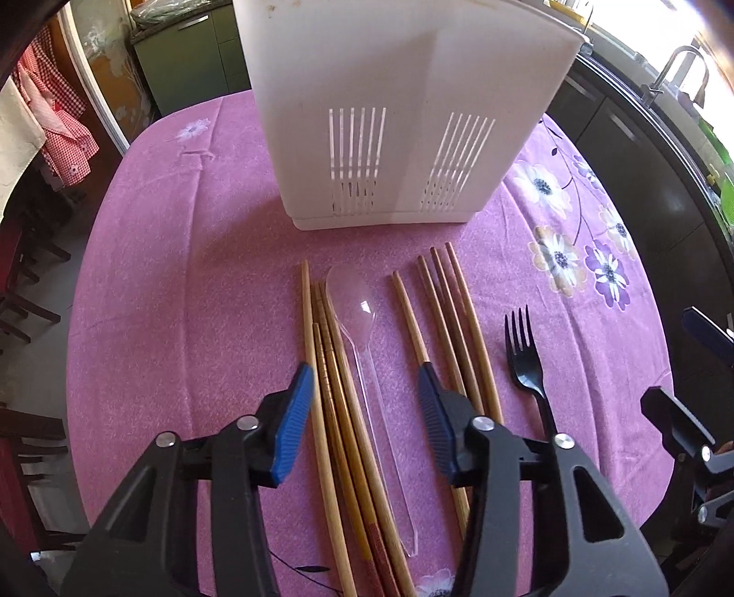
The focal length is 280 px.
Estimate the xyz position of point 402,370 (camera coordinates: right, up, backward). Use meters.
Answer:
(0.022, -0.039, -0.156)

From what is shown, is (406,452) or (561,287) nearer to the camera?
(406,452)

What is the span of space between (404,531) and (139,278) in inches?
9.86

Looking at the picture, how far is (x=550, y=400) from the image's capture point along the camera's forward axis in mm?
152

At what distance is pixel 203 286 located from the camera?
166 millimetres

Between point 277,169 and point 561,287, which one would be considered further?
point 561,287

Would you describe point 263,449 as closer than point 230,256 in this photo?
Yes

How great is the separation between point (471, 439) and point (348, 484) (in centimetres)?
9.0

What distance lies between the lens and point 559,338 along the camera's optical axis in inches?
6.61

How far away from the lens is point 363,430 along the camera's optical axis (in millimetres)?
141

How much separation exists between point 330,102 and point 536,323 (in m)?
0.18

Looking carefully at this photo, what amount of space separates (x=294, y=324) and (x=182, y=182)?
176 mm

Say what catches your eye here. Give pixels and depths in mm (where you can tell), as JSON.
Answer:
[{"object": "clear plastic spoon", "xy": [362, 331]}, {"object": "white slotted utensil holder", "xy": [390, 115], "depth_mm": 101}, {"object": "black plastic fork", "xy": [525, 358], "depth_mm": 158}]

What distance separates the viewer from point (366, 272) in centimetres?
17.7

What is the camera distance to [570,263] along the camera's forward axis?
0.19 meters

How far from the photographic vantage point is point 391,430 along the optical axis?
0.14 metres

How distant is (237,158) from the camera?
21.0 cm

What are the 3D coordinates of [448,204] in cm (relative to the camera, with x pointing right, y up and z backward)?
(5.4, 6.1, -16.7)
